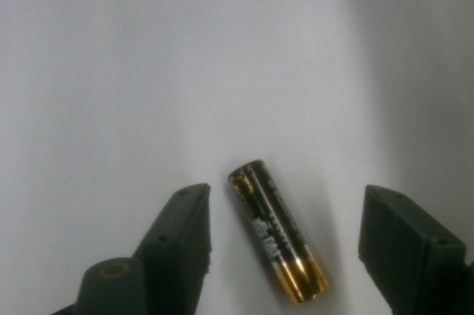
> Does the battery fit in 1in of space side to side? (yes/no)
Yes.
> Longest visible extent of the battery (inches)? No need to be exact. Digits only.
2
